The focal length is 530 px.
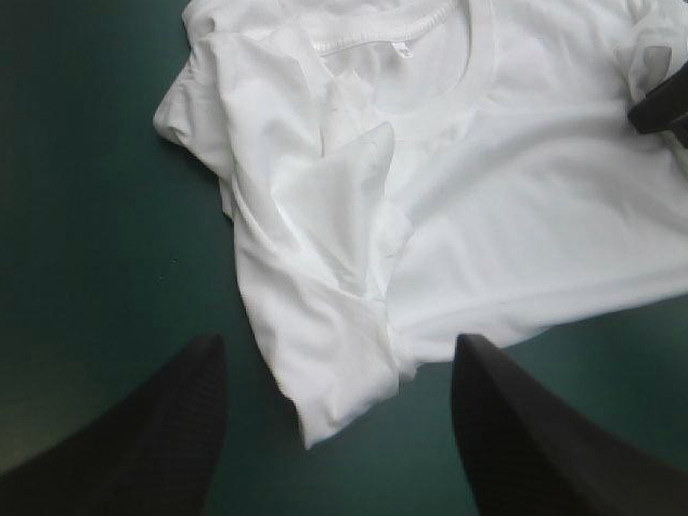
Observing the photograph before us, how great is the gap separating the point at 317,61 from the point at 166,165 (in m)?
0.13

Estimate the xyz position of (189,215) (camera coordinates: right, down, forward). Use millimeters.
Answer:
(-106, -29, 365)

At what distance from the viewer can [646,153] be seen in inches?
16.78

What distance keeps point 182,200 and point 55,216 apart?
0.08m

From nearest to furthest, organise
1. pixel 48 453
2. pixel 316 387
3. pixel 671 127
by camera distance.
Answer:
1. pixel 48 453
2. pixel 316 387
3. pixel 671 127

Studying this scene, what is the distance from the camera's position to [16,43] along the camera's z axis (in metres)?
0.37

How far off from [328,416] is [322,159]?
0.553ft

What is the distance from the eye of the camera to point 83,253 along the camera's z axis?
13.83 inches

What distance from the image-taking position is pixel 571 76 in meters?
0.43

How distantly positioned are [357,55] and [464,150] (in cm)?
10.9

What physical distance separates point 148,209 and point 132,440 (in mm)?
308

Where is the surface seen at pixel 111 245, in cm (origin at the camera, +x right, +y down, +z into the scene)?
(-15.4, -0.8, 35.4)

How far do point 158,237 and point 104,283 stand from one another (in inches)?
1.74

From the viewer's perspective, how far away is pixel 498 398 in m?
0.09

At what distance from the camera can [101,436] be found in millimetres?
78

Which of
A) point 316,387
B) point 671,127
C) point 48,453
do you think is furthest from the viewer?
point 671,127

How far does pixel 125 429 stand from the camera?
8.0 cm

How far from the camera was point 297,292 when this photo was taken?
0.33 meters

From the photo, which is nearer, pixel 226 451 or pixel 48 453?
pixel 48 453

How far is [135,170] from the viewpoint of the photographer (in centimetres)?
36.5

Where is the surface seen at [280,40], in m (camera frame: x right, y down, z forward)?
(-0.046, -0.155, 0.376)

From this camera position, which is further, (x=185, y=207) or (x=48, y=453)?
(x=185, y=207)
